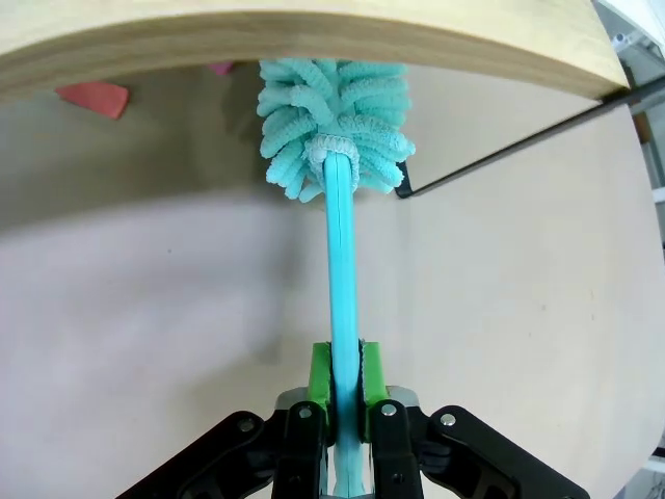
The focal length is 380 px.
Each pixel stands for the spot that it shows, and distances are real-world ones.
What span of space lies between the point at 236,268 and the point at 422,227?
0.395ft

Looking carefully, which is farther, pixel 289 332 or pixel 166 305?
pixel 289 332

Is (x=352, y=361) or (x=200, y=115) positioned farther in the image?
(x=200, y=115)

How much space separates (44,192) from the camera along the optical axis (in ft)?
0.534

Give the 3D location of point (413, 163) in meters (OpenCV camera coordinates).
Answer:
(0.051, -0.061, 0.243)

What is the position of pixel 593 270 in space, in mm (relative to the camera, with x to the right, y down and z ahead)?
(250, 14, 308)

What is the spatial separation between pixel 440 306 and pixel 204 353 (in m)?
0.149

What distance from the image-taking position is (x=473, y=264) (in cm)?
25.3

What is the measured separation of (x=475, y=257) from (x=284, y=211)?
0.450ft

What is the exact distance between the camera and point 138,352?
17.6cm

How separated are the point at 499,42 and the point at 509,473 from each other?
0.099 m

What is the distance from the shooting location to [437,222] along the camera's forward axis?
245mm

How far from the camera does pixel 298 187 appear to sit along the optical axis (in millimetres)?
153

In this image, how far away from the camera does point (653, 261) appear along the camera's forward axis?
0.368m

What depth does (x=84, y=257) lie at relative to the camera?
17.0cm

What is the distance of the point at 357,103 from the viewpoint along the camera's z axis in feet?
0.445

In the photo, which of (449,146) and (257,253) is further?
(449,146)

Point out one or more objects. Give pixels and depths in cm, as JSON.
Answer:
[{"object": "fluffy teal microfibre duster", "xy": [335, 125], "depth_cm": 13.3}]
